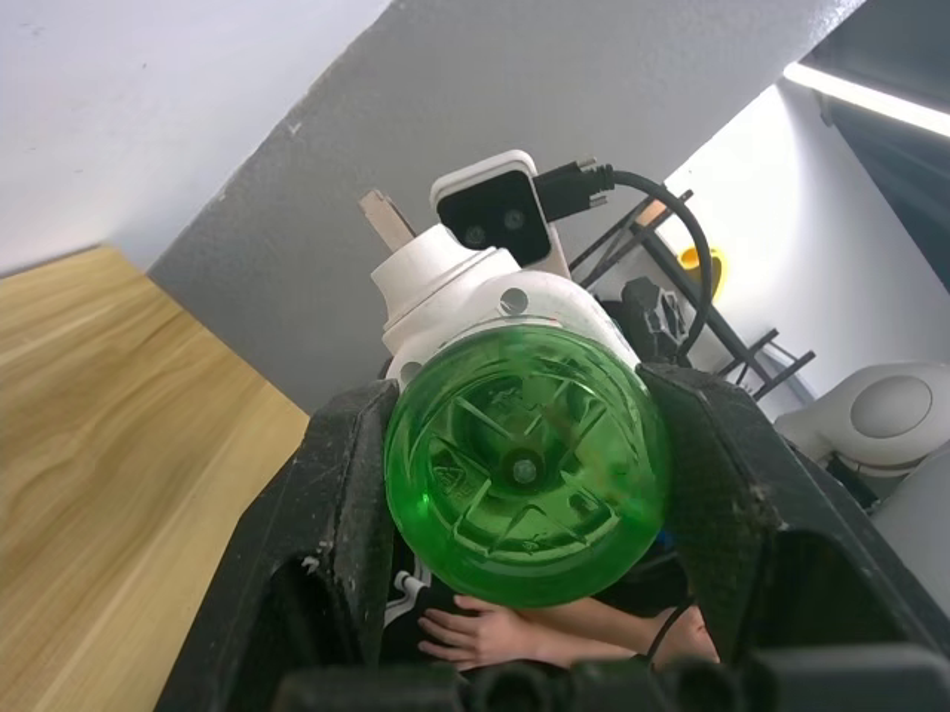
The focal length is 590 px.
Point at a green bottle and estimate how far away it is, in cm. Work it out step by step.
Pixel: (529, 448)
Edges: (387, 472), (669, 458)
Size in the image = sqrt((669 - 387)**2 + (472 - 458)**2) = 282 px
True size ~ 4.1 cm
Distance from the camera = focal length * true size / size in the image = 590 * 4.1 / 282 = 8.6 cm
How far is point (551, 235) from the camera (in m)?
0.244
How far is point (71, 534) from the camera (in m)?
0.318
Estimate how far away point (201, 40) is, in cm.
36.0
